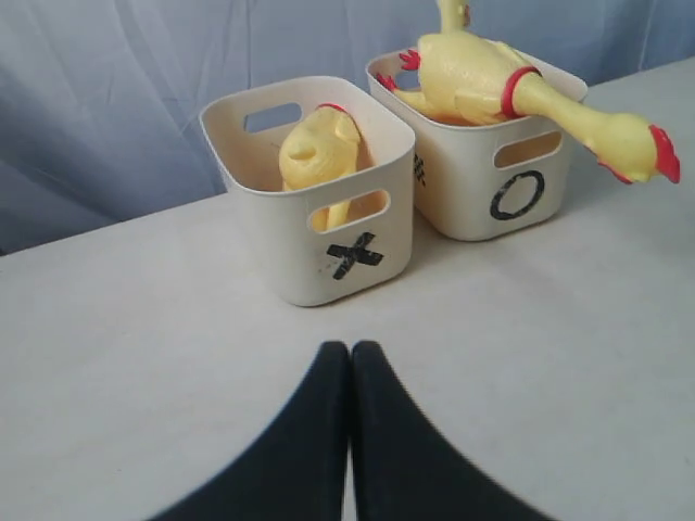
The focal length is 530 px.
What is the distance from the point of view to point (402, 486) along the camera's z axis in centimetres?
6.5

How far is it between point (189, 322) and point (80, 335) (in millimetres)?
109

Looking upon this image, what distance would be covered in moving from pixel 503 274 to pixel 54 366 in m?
0.45

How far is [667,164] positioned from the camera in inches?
15.80

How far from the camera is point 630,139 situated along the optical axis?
1.338 ft

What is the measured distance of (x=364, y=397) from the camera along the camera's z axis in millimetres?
90

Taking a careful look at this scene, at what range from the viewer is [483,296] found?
525 millimetres

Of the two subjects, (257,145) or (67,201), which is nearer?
(257,145)

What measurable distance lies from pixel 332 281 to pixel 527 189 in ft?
0.72

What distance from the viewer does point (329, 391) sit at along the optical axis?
0.09m

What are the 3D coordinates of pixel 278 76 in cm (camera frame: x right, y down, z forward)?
(-10.4, -24.4, 82.1)

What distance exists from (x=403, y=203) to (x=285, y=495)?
0.45 metres

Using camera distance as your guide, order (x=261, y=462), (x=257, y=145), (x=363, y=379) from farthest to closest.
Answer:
1. (x=257, y=145)
2. (x=363, y=379)
3. (x=261, y=462)

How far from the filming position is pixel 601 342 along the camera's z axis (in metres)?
0.47

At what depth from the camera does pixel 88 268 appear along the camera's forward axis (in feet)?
2.05

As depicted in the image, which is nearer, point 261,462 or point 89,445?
point 261,462

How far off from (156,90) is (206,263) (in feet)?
1.03

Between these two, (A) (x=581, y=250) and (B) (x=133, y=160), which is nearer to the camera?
(A) (x=581, y=250)

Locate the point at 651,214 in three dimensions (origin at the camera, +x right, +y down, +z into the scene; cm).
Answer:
(34.0, -2.4, 60.2)

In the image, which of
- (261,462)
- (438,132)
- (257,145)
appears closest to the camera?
(261,462)

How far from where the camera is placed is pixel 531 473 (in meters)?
0.38

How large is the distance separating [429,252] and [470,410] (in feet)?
0.66

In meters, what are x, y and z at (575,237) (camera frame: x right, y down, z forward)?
(0.248, 0.001, 0.582)
